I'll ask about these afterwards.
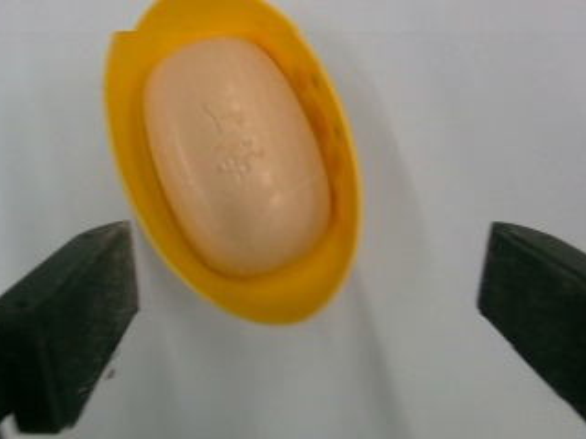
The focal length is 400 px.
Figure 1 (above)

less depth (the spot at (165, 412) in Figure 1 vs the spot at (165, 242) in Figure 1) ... the spot at (165, 242) in Figure 1
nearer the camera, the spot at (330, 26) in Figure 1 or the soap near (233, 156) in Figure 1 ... the soap near (233, 156) in Figure 1
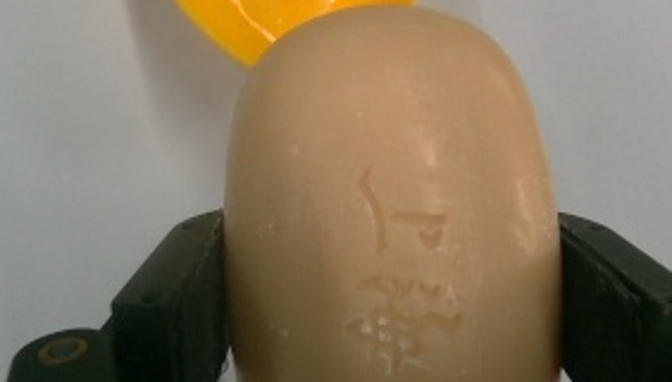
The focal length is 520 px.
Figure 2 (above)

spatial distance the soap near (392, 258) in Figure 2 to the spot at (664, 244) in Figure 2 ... 159mm
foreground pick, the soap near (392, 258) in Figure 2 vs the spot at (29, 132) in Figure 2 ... the soap near (392, 258) in Figure 2
